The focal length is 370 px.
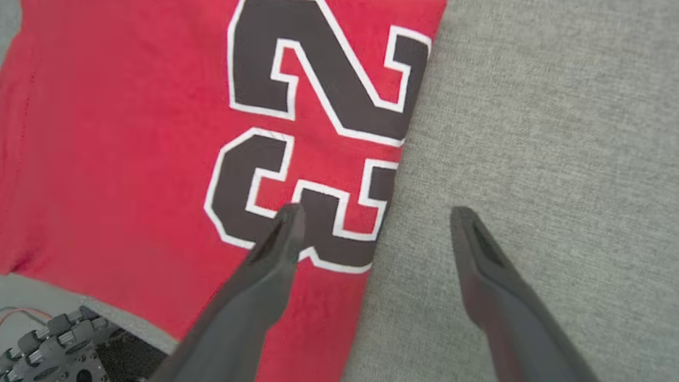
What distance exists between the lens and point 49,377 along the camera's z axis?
0.435 m

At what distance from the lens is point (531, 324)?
0.068m

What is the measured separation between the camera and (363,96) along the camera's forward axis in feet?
0.413

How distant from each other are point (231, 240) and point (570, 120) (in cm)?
13.6

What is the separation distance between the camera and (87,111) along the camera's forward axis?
0.560 ft

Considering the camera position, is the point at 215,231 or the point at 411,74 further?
the point at 215,231

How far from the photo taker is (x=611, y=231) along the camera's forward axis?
12.5 cm

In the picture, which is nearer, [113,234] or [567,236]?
[567,236]

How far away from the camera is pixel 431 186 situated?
0.475ft

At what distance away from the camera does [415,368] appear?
0.148 m

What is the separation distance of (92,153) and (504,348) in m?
0.182

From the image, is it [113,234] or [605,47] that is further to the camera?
[113,234]

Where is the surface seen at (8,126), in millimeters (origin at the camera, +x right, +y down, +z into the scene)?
(-170, -33, 191)

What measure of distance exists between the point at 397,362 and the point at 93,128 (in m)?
0.168

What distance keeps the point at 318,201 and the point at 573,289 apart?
0.098m

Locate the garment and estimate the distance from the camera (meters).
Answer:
(124, 115), 0.164 meters

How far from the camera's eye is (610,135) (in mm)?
125

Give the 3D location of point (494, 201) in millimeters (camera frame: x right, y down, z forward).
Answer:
(59, 4, 137)
